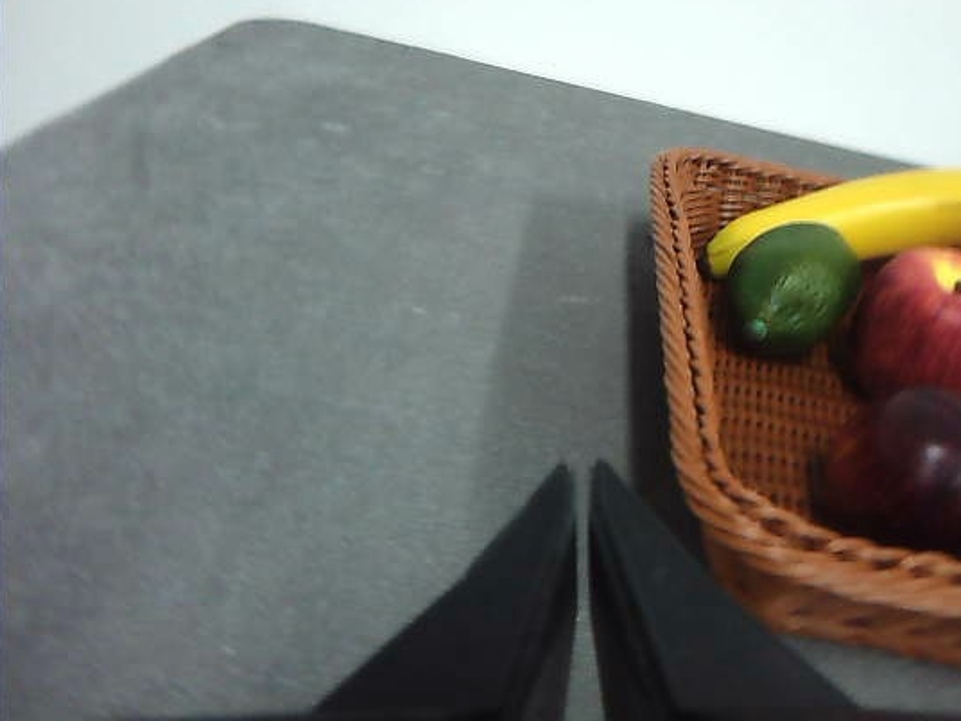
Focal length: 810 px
Input: To narrow the gap between the apple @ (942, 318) and the green fruit @ (795, 280) by nudging only the green fruit @ (795, 280), which side of the green fruit @ (795, 280) do you touch, right or left, in the camera's view?
A. left
B. right
Output: A
Input: Shove the green fruit @ (795, 280) away from the apple: does it go right or left in this picture?
A. right
B. left
Output: B
